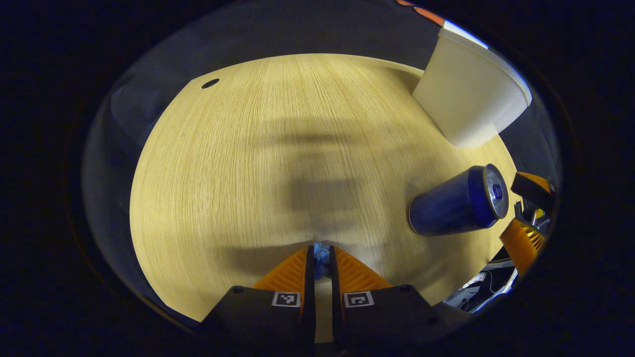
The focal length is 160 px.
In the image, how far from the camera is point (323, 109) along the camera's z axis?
0.732 ft

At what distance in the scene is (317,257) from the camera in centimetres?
11.5

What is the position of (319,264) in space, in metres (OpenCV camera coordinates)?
(0.002, 0.072, 0.109)

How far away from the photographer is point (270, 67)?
0.271 m

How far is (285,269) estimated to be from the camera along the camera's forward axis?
0.092 metres

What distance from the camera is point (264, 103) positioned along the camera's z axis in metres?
0.223

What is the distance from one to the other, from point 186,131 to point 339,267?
31.8 centimetres

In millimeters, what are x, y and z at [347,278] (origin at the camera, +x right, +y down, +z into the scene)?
(19, 68, 81)

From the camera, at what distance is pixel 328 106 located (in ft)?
0.740

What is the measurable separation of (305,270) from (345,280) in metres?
0.027

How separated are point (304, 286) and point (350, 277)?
0.100ft

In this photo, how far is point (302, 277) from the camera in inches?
3.23

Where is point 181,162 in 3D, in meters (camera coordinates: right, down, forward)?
(-0.209, -0.035, 0.177)

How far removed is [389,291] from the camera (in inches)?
2.33

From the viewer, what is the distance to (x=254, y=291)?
0.200 ft
